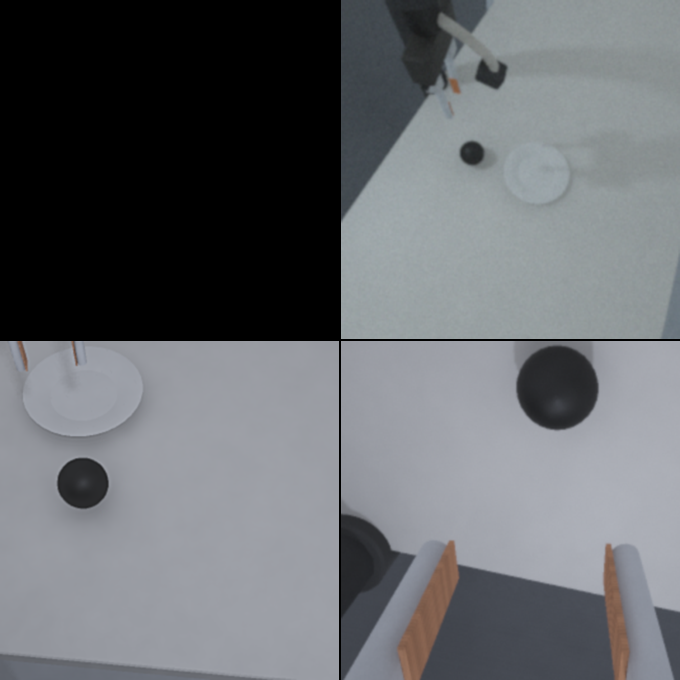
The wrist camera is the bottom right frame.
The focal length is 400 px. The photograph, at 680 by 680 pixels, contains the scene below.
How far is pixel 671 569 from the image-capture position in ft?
1.38

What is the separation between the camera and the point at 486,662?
705mm

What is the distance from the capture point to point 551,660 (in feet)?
2.39

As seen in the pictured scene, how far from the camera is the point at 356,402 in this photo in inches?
14.94

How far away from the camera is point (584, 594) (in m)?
0.90

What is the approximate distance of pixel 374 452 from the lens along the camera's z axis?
40.1 centimetres

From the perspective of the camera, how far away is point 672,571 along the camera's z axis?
1.379 feet

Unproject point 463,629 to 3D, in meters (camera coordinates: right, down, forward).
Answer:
(-0.081, 0.216, 0.759)

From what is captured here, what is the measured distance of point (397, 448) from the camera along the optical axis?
0.40 metres

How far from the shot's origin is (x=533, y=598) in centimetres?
86.0
